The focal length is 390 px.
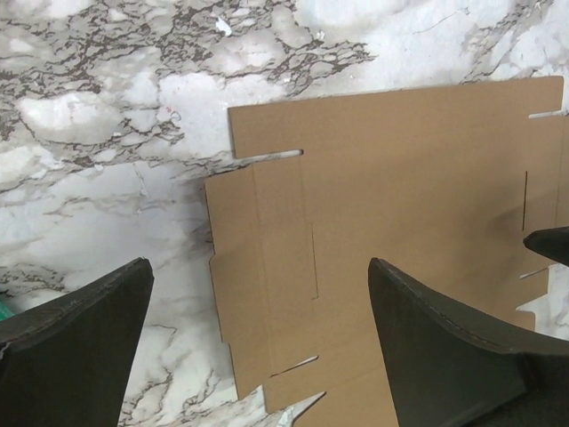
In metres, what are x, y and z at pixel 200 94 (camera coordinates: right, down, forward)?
(-0.042, -0.059, 0.191)

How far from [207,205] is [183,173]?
21 mm

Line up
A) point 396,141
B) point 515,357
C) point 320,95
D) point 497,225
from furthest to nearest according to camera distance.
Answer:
point 497,225, point 396,141, point 320,95, point 515,357

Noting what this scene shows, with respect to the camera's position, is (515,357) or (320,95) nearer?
(515,357)

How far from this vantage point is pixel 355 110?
0.756ft

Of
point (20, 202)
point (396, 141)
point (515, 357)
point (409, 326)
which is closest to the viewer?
point (515, 357)

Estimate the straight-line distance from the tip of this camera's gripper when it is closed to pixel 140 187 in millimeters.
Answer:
79

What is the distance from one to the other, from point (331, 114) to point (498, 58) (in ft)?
0.47

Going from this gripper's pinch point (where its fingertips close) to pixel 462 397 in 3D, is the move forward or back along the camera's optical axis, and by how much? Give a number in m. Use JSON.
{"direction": "back", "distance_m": 0.073}

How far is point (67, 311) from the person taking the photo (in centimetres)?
9.0

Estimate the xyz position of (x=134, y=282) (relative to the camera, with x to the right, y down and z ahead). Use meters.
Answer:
(-0.050, 0.023, 0.128)

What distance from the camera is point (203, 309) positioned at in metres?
0.21

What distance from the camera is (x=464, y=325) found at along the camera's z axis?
0.08 meters

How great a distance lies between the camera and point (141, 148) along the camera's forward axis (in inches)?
7.24

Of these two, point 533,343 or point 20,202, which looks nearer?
point 533,343

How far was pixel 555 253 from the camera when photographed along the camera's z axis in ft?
0.84

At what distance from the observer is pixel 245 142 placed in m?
0.20

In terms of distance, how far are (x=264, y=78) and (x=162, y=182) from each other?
76 millimetres

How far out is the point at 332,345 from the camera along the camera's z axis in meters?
0.26

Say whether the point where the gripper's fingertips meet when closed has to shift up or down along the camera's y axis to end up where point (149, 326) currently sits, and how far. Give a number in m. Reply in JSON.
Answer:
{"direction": "down", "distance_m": 0.039}

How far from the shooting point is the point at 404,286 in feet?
0.36

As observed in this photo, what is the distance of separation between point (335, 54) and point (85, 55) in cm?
12.9

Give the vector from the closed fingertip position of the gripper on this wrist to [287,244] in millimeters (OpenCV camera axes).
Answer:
(12, -3, 77)

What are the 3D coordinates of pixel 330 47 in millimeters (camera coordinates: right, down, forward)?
(25, -93, 217)

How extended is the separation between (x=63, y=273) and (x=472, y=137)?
0.27m

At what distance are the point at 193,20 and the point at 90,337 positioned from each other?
15.2 cm

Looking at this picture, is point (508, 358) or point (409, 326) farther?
point (409, 326)
